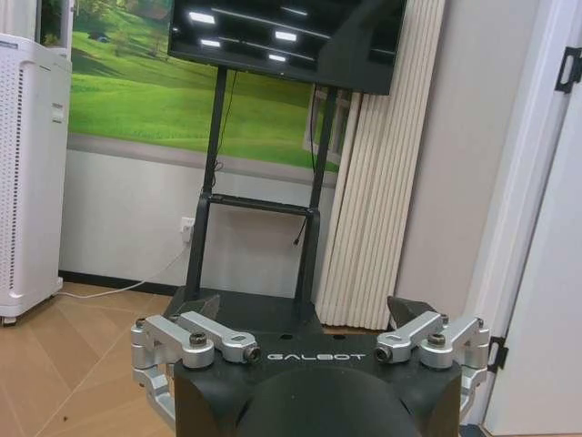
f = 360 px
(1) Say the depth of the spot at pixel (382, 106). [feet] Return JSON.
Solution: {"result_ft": 5.4}
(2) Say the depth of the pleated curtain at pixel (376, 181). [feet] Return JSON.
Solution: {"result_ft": 5.6}
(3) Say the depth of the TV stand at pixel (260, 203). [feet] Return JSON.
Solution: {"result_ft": 5.4}
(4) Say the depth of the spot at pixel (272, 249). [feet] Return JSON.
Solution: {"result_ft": 6.2}
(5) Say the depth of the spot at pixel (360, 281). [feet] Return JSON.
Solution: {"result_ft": 5.8}
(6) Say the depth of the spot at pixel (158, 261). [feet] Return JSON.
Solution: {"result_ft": 6.1}
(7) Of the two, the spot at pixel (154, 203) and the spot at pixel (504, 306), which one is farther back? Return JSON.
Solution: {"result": "spot at pixel (154, 203)"}
